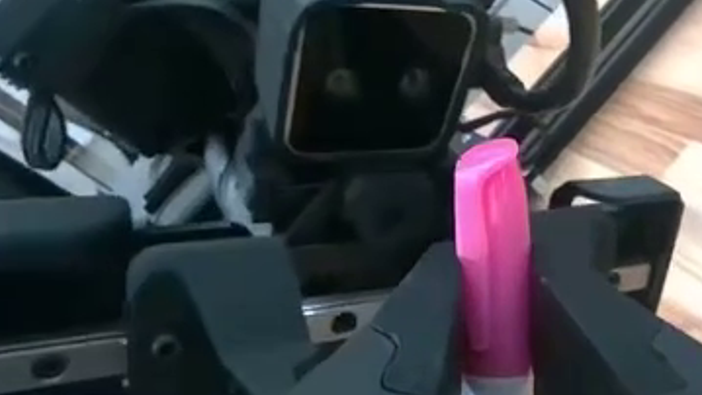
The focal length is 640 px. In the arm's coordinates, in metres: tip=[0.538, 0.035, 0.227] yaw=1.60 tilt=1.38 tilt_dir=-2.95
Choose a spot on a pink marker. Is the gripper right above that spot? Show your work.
Pink marker: at (493, 212)
Going straight down, the gripper lands: below the picture
Gap right in the picture ≈ 0.010 m
Gap up in the picture ≈ -0.007 m (measured parallel to the ground, though from here the point appears above the landing spot)
Picture right, in the arm's axes = (cos(yaw), sin(yaw)) = (cos(1.60), sin(1.60)) = (-0.029, 1.000)
Picture up, in the arm's axes = (-sin(yaw), cos(yaw)) = (-1.000, -0.029)
Move = gap right × picture right + gap up × picture up = 0.010 × (-0.029, 1.000) + (-0.007) × (-1.000, -0.029) = (0.007, 0.010) m
Goal = tip + move = (0.538, 0.035) + (0.007, 0.010) = (0.545, 0.045) m
Distance to move = √(0.007² + 0.010²) = 0.012 m
Lined up (within 0.02 m)? 0.012 < 0.02, so yes
